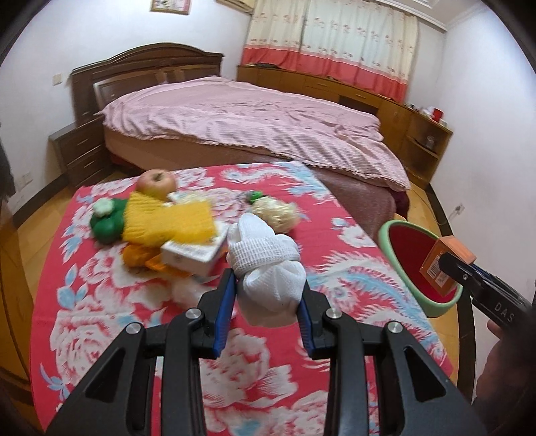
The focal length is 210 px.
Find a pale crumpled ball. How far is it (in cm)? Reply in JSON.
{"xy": [276, 213], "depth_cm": 28.3}
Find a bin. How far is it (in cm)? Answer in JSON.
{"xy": [412, 255], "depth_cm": 43.5}
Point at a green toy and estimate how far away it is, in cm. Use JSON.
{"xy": [107, 221], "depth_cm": 24.2}
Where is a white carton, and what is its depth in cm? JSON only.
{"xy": [191, 253], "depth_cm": 17.9}
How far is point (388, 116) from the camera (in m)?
2.139
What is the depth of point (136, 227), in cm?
21.4
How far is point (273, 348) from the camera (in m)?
0.183
